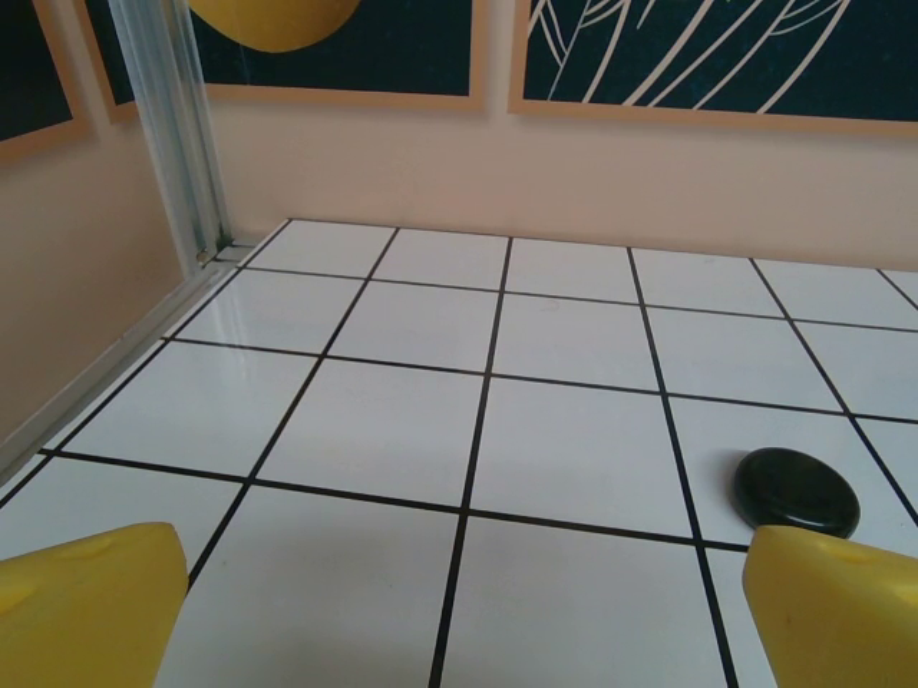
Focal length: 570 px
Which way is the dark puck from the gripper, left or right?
right
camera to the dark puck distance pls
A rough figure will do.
10 inches
